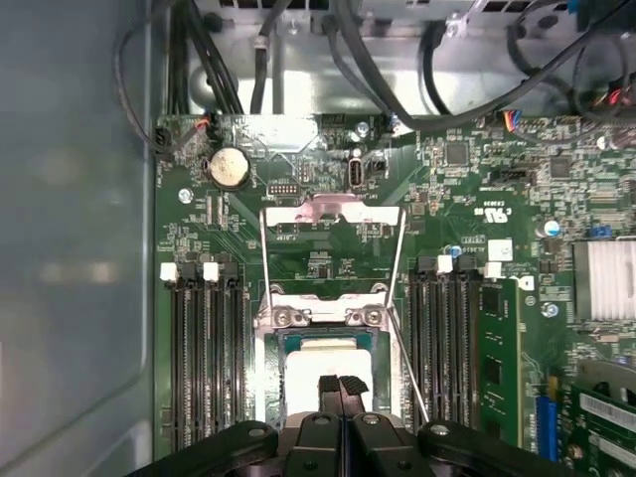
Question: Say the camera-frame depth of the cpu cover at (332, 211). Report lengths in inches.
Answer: About 8.2 inches

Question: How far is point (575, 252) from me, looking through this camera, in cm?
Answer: About 21.2 centimetres

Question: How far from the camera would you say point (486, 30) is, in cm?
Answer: About 23.4 centimetres

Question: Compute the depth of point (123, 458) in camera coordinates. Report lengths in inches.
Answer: About 6.9 inches

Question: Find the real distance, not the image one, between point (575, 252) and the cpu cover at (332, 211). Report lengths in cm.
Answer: About 13.4 centimetres

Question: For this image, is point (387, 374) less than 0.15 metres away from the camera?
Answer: No

